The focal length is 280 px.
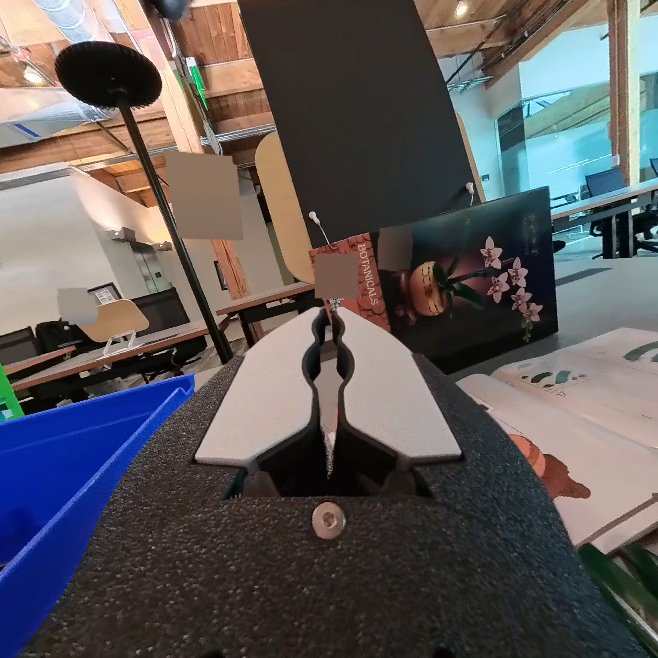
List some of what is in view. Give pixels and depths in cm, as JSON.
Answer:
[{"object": "tall dark board", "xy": [356, 124], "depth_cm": 42.4}, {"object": "set box", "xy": [473, 284], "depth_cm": 32.9}]

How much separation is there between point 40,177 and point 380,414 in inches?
222.50

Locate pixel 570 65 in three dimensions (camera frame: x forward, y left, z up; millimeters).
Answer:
(4161, -3634, 3970)

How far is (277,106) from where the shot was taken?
41.2 cm

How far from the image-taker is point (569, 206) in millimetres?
2383

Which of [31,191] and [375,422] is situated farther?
[31,191]

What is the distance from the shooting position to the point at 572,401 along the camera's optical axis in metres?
0.242

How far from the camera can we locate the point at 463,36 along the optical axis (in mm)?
3841

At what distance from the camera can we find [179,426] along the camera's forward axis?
0.235 feet

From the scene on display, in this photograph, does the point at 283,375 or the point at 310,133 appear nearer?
the point at 283,375

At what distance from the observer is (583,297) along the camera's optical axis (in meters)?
0.480

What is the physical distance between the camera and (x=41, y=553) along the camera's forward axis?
0.325ft

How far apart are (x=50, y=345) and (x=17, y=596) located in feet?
16.097

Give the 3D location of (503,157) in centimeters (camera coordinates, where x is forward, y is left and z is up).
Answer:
(494.8, -313.0, 308.1)

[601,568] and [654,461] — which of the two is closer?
[601,568]

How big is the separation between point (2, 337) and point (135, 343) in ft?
4.643

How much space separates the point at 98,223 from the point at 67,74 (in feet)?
12.520

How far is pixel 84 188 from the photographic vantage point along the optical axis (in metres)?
4.051
